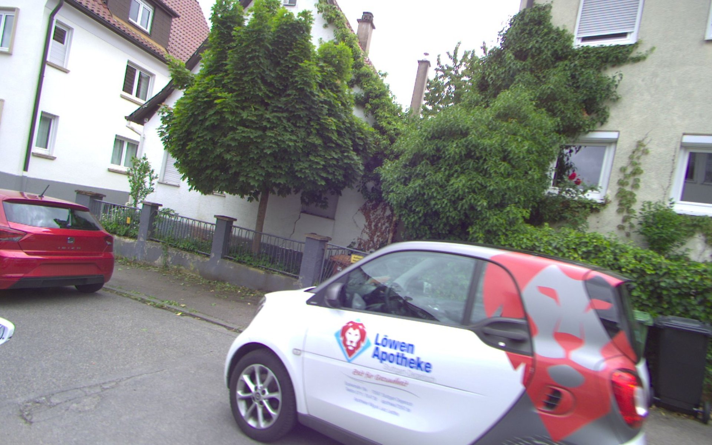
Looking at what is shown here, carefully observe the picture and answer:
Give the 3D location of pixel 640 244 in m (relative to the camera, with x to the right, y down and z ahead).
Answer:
(4.06, 0.17, 5.26)

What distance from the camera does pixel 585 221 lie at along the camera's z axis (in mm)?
5353

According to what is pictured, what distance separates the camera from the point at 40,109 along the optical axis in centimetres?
1174

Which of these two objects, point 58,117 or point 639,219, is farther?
point 58,117

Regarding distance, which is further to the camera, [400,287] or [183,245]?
[183,245]

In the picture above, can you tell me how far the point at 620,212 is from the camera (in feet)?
18.4

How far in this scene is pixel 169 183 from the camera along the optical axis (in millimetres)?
10732

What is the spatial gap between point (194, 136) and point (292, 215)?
11.3ft

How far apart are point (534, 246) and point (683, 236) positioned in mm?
2173

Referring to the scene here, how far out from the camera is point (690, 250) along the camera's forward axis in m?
5.06

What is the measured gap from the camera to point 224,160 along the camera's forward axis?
677cm

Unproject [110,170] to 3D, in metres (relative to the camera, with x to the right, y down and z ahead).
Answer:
(-9.72, -2.35, 14.39)

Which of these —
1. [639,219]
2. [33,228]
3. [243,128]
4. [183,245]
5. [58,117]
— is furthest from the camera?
[58,117]

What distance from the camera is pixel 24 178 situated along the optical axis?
1158cm

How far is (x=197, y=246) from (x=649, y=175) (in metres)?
8.69

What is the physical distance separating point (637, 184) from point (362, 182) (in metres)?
5.32

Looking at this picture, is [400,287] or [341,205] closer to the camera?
[400,287]

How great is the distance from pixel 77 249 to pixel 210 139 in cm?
261

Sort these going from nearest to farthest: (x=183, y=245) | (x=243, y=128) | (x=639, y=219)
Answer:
(x=639, y=219), (x=243, y=128), (x=183, y=245)

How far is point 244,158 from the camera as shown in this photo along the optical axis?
6.39 meters

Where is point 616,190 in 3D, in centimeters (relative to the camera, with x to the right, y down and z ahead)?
(399, -62, 565)

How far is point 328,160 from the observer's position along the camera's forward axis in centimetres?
677

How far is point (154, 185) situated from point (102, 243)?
15.7ft
